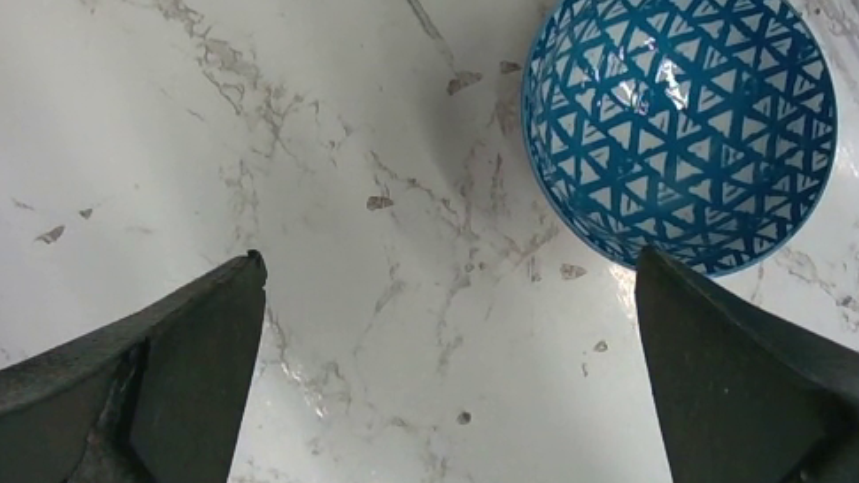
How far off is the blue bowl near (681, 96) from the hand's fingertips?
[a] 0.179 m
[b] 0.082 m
a
